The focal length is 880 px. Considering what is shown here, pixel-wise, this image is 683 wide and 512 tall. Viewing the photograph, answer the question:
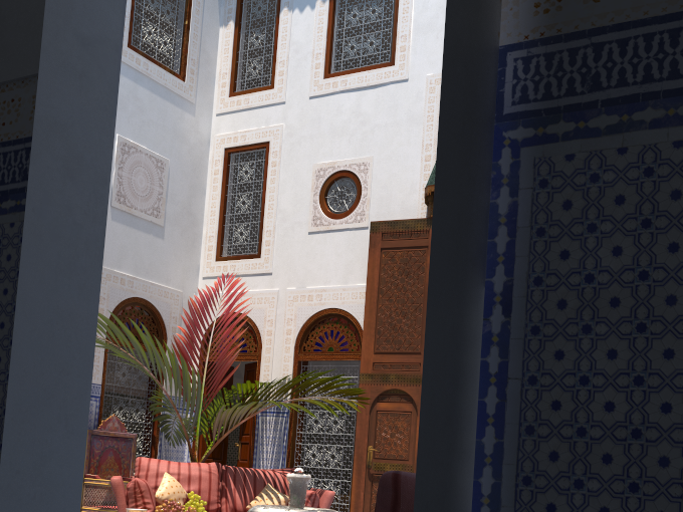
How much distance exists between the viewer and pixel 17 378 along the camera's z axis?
126 cm

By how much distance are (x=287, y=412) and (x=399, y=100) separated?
2509 mm

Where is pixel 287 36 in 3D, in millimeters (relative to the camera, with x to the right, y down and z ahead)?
(-428, -1758, 7664)

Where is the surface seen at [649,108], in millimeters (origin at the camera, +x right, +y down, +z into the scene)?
(342, -161, 1002)

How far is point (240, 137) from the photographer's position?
25.2 ft

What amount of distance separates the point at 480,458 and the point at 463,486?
1.7 inches

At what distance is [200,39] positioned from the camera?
788 cm

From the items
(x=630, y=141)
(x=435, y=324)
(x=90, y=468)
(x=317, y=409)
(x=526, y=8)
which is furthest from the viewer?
(x=317, y=409)

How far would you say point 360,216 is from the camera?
685 cm

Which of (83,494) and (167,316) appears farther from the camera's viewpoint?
(167,316)

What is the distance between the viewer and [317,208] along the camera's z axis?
279 inches

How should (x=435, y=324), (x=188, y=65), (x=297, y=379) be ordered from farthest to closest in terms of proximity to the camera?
(x=188, y=65) → (x=297, y=379) → (x=435, y=324)

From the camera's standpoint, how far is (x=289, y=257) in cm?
713

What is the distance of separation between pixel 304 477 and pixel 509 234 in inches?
111

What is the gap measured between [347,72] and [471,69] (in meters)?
6.32

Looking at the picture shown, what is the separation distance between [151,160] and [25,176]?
5.78m

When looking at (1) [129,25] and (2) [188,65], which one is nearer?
(1) [129,25]

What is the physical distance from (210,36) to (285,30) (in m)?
0.72

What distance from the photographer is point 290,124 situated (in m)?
7.44

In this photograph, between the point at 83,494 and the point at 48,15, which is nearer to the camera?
the point at 48,15

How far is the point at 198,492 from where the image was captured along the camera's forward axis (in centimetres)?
553

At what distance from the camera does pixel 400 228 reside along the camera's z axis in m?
6.53

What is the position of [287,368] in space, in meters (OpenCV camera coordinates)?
(-0.42, 0.88, 6.87)
